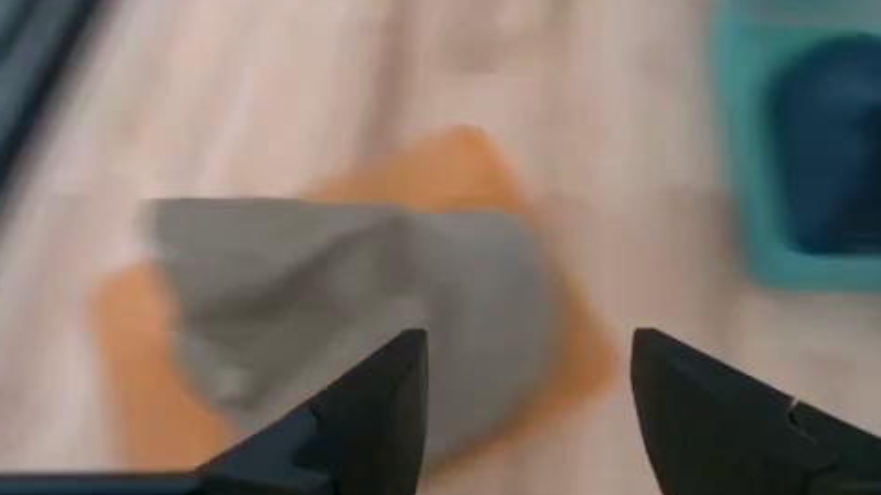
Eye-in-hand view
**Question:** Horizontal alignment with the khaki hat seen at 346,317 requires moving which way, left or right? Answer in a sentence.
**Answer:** Measured against the claw, the khaki hat seen at 346,317 lies left.

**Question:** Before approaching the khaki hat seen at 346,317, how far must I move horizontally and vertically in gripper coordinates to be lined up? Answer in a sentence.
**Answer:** Aligning the claw with the khaki hat seen at 346,317 in the end effector's frame takes 7.3 centimetres to the left and 6.7 centimetres down.

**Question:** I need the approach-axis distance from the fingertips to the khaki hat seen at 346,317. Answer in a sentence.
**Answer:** Moving straight along its axis, the tool tip reaches the level of the khaki hat seen at 346,317 after 15.7 centimetres.

